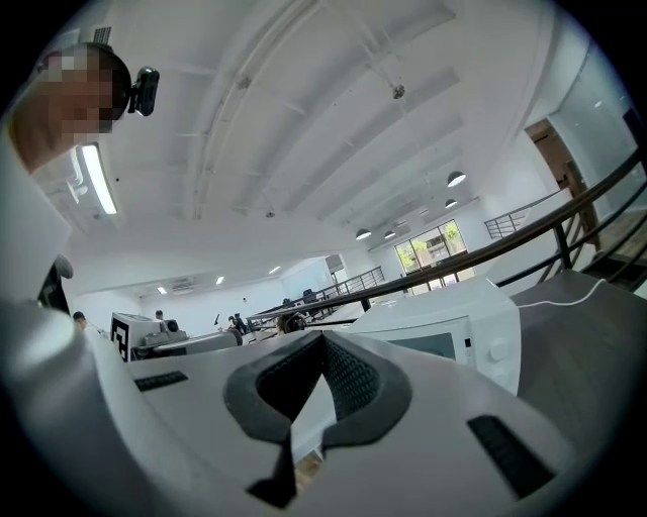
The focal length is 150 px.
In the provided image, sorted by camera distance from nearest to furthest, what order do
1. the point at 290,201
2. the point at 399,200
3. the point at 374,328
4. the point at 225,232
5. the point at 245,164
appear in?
the point at 374,328 → the point at 245,164 → the point at 225,232 → the point at 290,201 → the point at 399,200

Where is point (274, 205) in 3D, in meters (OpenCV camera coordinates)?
(-1.448, -1.542, 4.274)

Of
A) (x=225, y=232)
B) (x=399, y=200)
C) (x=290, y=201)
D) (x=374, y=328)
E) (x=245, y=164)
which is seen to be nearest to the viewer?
(x=374, y=328)

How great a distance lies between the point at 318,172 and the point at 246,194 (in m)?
1.90

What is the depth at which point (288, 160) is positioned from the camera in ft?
9.32

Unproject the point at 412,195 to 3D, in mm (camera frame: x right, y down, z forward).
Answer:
(3656, -2544, 5474)

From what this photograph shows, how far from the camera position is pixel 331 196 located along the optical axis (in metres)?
4.68

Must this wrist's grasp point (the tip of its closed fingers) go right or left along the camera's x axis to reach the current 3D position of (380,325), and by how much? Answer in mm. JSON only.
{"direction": "right", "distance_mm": 162}

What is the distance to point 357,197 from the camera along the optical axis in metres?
4.92

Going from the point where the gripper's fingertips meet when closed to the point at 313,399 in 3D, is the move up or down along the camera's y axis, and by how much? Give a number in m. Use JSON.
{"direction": "down", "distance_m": 0.320}

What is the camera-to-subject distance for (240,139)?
79.25 inches

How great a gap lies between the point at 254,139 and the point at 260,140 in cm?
11.1

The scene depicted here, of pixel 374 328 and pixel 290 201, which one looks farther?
pixel 290 201

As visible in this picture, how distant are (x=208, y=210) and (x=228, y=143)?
1.87 meters

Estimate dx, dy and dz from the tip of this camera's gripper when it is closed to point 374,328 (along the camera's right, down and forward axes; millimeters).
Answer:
(145, 140, 274)

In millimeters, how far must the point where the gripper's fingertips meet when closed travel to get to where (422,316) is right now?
334

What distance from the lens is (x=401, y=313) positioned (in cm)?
40.2

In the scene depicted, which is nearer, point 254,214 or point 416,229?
point 254,214

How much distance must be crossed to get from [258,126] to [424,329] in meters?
3.10

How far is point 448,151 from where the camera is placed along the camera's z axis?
3.35m

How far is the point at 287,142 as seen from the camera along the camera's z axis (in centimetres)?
239.1

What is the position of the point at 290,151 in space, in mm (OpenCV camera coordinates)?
(-617, -1989, 2507)

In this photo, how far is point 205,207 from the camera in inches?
115.31

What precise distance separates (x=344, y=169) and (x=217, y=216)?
3.49m

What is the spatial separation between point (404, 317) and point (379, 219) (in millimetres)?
6733

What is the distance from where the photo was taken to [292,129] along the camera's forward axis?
2218 millimetres

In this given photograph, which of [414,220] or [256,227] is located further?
[414,220]
